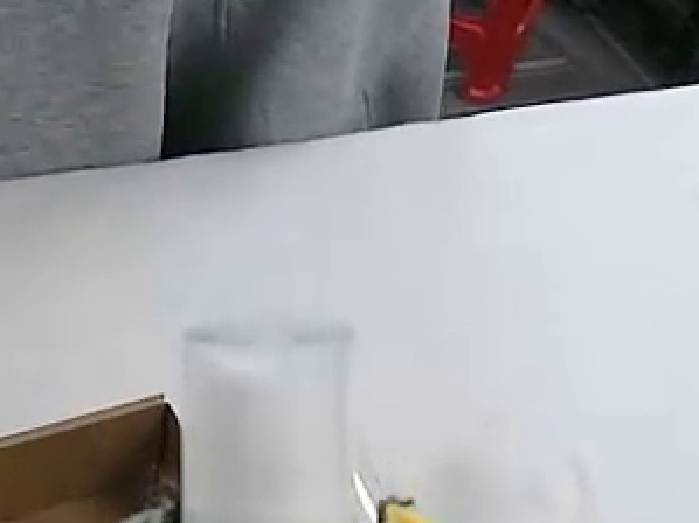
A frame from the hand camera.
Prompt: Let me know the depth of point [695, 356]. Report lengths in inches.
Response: 20.7 in, roughly.

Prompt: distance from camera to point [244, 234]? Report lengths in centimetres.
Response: Roughly 51.0 cm.

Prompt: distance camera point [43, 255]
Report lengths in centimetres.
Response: The camera is 47.5 cm from point [43, 255].

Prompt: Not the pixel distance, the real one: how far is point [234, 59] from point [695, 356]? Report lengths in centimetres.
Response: Around 27.7 cm, point to point.

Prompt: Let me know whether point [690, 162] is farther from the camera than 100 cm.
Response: No.

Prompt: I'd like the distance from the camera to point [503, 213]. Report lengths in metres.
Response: 0.561 m or so.

